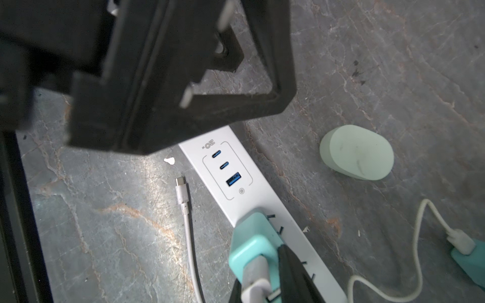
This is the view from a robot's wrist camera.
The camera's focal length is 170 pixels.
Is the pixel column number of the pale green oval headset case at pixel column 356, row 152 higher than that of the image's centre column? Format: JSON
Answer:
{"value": "yes"}
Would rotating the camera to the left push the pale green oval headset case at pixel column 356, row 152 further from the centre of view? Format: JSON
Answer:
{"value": "yes"}
